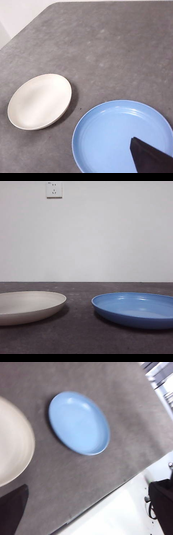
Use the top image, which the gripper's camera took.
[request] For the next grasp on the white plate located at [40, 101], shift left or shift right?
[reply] That's left.
